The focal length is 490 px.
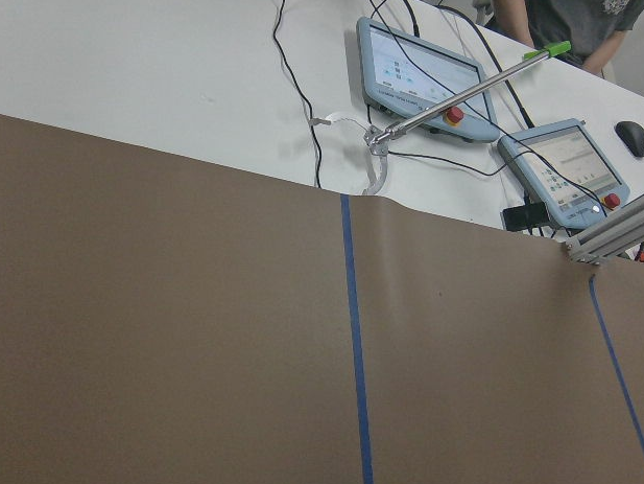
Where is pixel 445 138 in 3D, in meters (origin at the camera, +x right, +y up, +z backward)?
(0.229, 0.193, -0.904)

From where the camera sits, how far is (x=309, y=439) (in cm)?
42.7

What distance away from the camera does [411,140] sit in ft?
2.813

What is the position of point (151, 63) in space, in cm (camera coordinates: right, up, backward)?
(-24.2, 25.4, -69.1)

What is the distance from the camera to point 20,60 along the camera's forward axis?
0.601 metres

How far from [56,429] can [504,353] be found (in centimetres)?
46.3

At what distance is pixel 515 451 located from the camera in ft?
1.683

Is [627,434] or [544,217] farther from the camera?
[544,217]

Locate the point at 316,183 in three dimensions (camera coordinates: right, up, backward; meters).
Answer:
(-0.008, 0.086, -0.714)

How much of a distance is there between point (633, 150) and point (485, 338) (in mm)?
937

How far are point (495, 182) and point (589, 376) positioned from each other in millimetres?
402

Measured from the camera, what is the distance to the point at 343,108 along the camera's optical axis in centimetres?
82.2

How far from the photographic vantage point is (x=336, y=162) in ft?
2.473

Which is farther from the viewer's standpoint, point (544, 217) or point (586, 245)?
point (544, 217)

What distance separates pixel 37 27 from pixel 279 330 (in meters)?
0.523

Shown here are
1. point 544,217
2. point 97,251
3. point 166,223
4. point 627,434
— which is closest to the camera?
point 97,251

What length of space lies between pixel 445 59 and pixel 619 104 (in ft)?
2.183

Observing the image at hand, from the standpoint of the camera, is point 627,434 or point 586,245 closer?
point 627,434

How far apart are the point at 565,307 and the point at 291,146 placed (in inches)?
17.62

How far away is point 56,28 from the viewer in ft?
2.127

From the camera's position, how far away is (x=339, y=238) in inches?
21.63

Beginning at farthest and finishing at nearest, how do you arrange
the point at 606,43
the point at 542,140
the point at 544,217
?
1. the point at 606,43
2. the point at 542,140
3. the point at 544,217

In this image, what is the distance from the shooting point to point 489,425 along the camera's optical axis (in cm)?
51.4
